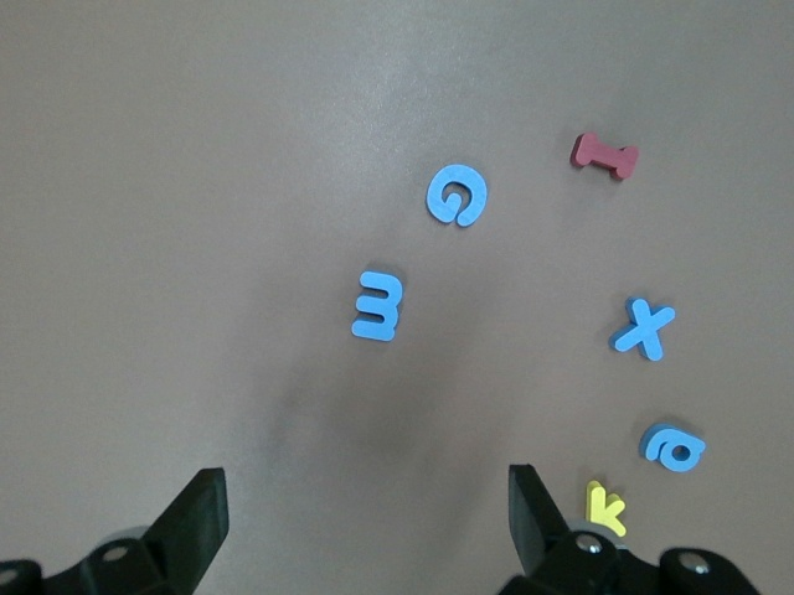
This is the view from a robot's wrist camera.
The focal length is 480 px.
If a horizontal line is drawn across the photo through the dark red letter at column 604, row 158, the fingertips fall below it.
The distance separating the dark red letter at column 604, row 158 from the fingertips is 0.20m.
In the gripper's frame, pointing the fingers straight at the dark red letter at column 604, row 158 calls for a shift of 0.12m right and 0.12m up.
